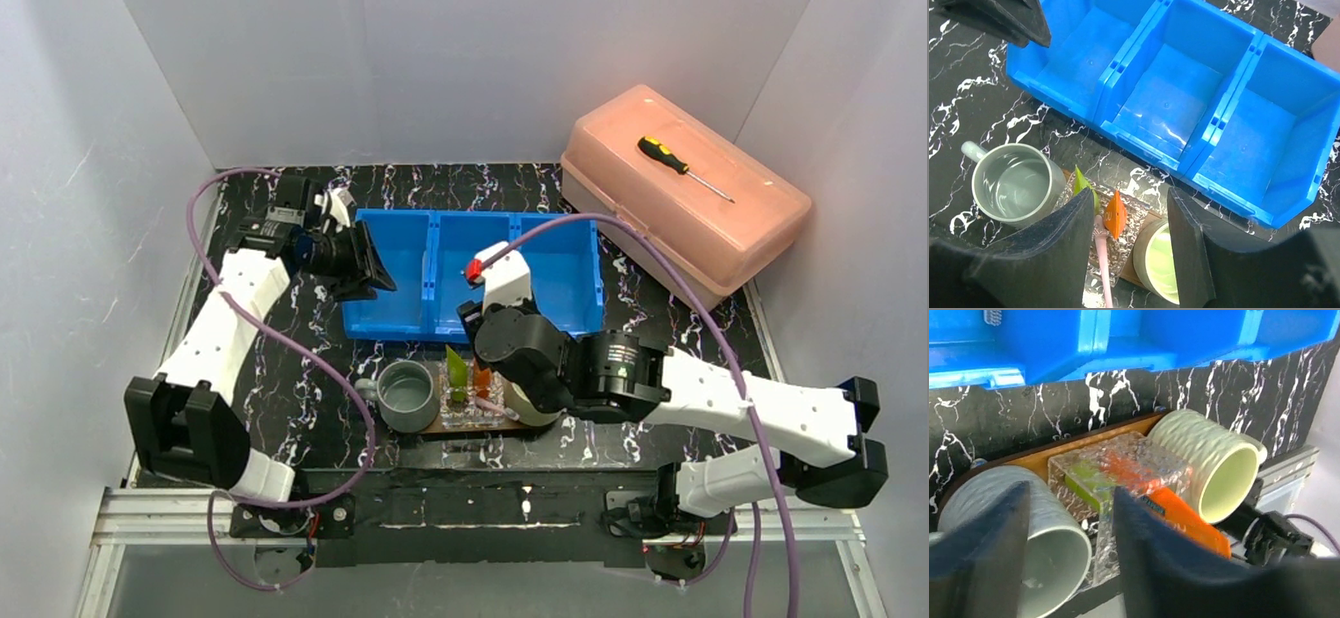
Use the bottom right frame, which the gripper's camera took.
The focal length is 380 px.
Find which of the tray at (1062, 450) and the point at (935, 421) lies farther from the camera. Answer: the tray at (1062, 450)
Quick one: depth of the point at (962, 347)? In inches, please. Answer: 10.1 in
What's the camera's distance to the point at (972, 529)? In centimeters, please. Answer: 9.1 cm
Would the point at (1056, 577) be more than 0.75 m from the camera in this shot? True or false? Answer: false
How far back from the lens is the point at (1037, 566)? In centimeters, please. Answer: 32.7 cm
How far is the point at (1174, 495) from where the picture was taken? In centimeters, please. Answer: 33.0 cm
